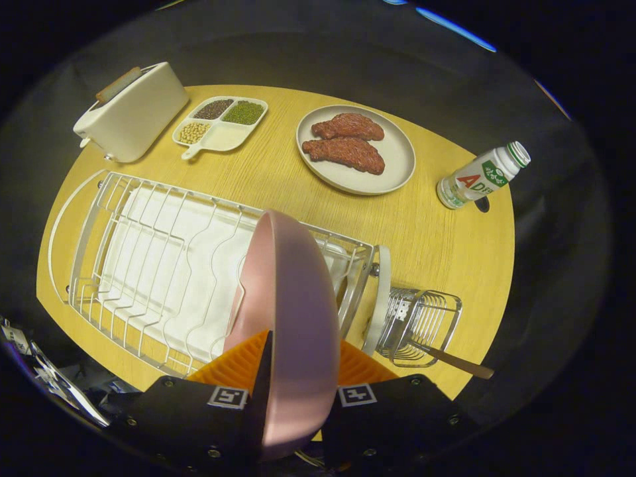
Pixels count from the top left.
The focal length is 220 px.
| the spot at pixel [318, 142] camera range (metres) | 0.31 |
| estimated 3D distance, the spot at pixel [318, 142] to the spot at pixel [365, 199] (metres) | 0.12 |
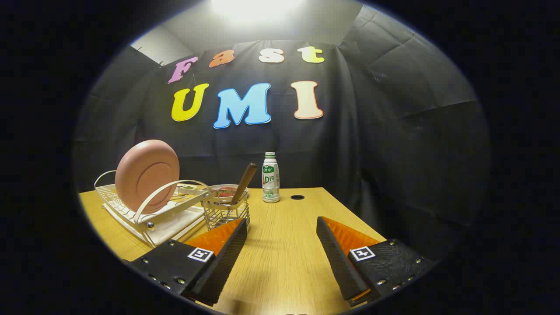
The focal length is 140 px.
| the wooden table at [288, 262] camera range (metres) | 0.16 |
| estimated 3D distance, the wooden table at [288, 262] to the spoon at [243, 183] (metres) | 0.17 |
